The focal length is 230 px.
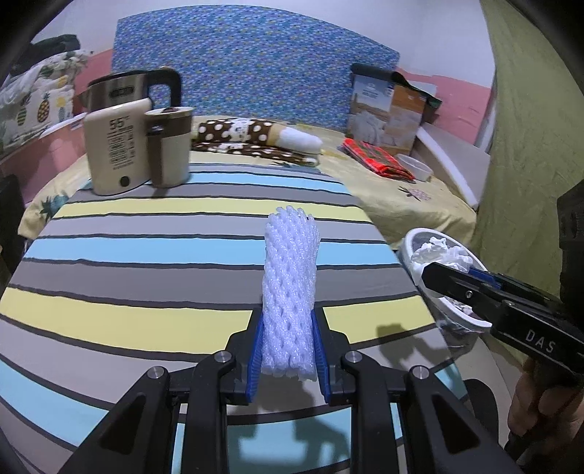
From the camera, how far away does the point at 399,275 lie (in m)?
0.282

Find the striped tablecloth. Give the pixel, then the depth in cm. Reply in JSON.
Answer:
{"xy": [145, 263], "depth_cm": 21.4}

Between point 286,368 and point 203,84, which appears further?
point 203,84

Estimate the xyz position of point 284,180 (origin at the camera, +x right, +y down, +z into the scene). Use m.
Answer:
(-0.010, -0.150, 0.433)

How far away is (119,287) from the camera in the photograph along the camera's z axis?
182 millimetres

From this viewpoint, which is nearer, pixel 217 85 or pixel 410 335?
pixel 410 335

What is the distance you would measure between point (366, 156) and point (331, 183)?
1.893 ft

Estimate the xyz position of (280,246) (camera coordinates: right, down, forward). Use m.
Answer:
(-0.005, -0.005, 0.133)

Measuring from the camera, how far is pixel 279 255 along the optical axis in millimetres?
129

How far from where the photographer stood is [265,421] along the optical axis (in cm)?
13.0

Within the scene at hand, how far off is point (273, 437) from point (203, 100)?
152.6 cm

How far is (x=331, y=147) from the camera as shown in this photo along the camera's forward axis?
1.057 metres

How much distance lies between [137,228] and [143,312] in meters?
0.137

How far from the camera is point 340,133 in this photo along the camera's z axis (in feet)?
4.446

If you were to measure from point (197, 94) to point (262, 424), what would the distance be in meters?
1.524

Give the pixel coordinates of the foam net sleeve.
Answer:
(289, 291)

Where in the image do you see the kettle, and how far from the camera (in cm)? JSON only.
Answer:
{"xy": [120, 138], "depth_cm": 25.0}

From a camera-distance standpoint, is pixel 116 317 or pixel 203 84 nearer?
pixel 116 317

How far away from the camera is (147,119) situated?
0.254 meters

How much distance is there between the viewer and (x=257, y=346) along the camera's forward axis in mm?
90
